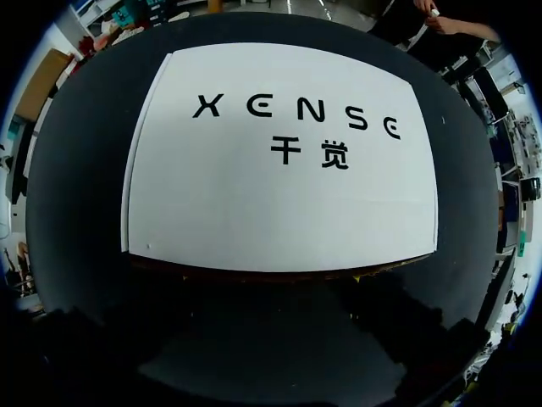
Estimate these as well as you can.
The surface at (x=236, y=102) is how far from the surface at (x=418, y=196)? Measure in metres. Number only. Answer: 0.117
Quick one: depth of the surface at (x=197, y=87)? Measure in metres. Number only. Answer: 0.080
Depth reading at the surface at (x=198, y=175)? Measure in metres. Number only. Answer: 0.075
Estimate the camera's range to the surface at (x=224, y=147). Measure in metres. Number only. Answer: 0.077
